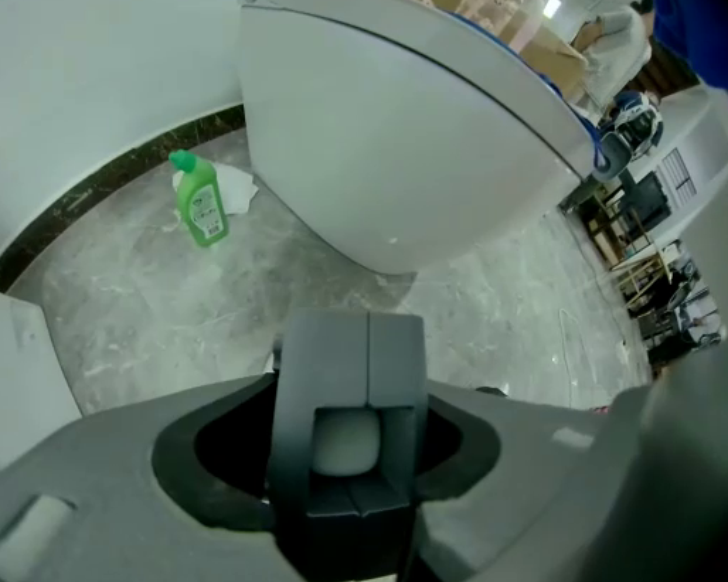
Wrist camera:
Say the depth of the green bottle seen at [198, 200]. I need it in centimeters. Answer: 29.0cm
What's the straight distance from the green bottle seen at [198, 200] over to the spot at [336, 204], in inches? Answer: 10.2in
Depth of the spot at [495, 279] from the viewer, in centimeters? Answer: 73.5cm
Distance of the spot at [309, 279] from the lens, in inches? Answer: 18.5in
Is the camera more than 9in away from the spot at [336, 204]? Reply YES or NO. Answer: YES
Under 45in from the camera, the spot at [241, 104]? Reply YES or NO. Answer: YES
